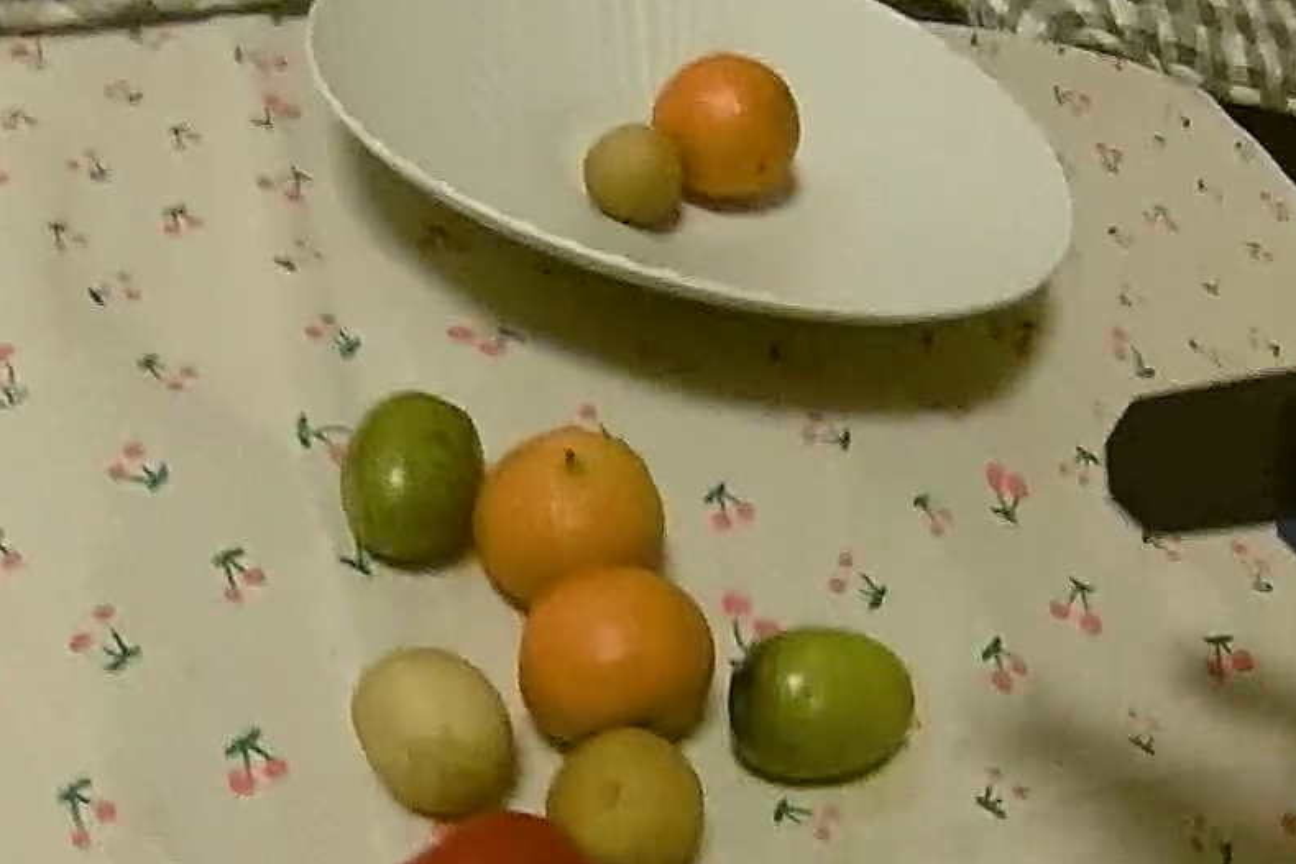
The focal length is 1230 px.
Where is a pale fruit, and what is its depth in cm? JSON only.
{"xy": [434, 733], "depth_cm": 19.4}
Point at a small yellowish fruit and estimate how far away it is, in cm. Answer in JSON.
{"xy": [626, 807], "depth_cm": 19.0}
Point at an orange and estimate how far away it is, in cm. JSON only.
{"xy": [725, 130], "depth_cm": 30.5}
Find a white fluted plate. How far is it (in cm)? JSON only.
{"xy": [500, 40], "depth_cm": 33.8}
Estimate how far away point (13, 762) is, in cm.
20.0
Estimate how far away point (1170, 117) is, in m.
0.412
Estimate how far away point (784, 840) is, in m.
0.211
